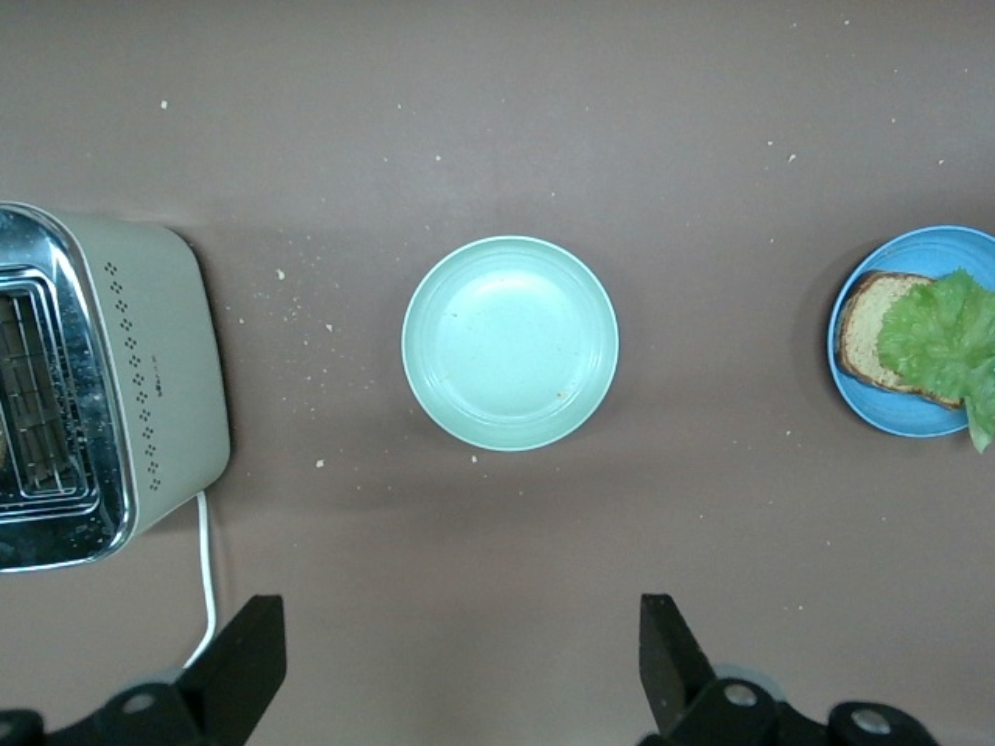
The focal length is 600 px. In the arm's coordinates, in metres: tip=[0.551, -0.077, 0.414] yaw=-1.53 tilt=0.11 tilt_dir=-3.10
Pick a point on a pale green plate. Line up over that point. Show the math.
Pale green plate: at (512, 344)
Where the gripper would land: (492, 360)
Gap right in the image ≈ 0.020 m
Gap up in the image ≈ 0.015 m
Image right, in the arm's axes = (cos(yaw), sin(yaw)) = (cos(-1.53), sin(-1.53)) = (0.041, -0.999)
Image up, in the arm's axes = (-sin(yaw), cos(yaw)) = (0.999, 0.041)
Move = gap right · image right + gap up · image up = 0.020 · (0.041, -0.999) + 0.015 · (0.999, 0.041) = (0.016, -0.019) m
Goal = tip + move = (0.551, -0.077) + (0.016, -0.019) = (0.567, -0.096) m
Distance to move = √(0.016² + (-0.019)²) = 0.025 m
Lined up already (within 0.02 m)? 0.025 ≥ 0.02, so no
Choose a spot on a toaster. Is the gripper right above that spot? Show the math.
Toaster: at (157, 375)
Where the gripper would land: (492, 360)
Gap right in the image ≈ -0.249 m
Gap up in the image ≈ 0.012 m, after correcting for the viewing angle (in raw pixels, the point is below the landing spot)
Image right, in the arm's axes = (cos(yaw), sin(yaw)) = (cos(-1.53), sin(-1.53)) = (0.041, -0.999)
Image up, in the arm's axes = (-sin(yaw), cos(yaw)) = (0.999, 0.041)
Move = gap right · image right + gap up · image up = -0.249 · (0.041, -0.999) + 0.012 · (0.999, 0.041) = (0.002, 0.249) m
Goal = tip + move = (0.551, -0.077) + (0.002, 0.249) = (0.553, 0.172) m
Distance to move = √(0.002² + 0.249²) = 0.249 m
Lined up (within 0.02 m)? 0.249 ≥ 0.02, so no
